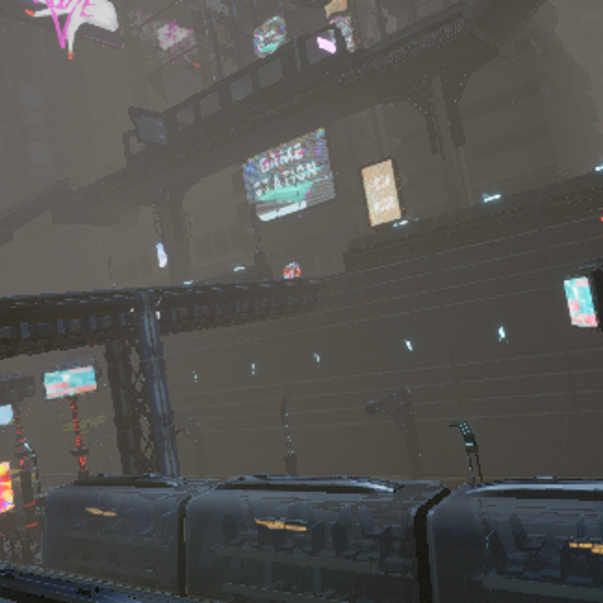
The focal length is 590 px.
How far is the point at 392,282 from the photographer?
33220 mm

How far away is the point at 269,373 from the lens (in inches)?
1578

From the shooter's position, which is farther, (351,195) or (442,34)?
(351,195)

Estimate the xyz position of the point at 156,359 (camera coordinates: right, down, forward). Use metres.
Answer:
(-6.21, 2.46, 26.73)

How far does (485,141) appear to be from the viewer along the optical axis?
41.1 metres

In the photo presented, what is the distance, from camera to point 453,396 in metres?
31.3

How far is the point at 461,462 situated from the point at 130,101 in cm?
5962

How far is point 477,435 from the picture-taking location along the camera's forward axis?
101 ft

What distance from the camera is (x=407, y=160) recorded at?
43.9 metres

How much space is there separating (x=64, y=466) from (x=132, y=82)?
43712 mm

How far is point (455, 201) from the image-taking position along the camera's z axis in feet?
110

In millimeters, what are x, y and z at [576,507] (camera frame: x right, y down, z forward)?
(11012, 8190, 23207)

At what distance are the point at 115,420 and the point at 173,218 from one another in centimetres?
2603

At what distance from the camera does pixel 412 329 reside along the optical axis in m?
32.8

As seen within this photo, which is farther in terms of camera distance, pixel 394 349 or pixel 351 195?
pixel 351 195

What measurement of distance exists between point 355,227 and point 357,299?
15919 mm

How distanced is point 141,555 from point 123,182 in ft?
113

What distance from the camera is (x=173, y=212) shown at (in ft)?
166

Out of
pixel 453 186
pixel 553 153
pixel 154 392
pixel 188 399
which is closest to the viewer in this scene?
pixel 154 392

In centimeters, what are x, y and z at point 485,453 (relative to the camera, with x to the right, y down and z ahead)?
(968, 790, 3066)

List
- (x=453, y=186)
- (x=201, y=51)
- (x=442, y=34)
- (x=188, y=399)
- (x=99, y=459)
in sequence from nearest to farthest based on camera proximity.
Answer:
(x=442, y=34) < (x=453, y=186) < (x=188, y=399) < (x=99, y=459) < (x=201, y=51)

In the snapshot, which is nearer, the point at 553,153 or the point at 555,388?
the point at 555,388

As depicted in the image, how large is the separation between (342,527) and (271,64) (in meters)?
34.3
